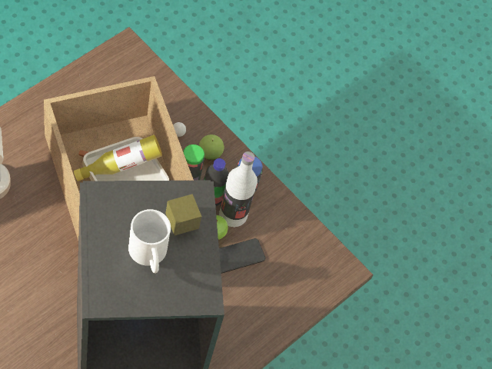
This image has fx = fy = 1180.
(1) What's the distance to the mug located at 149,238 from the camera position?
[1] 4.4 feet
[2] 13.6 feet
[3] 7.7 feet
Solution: [3]
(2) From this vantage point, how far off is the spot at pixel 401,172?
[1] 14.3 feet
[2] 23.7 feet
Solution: [1]
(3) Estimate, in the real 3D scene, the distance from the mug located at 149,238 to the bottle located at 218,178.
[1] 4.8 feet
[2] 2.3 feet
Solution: [2]
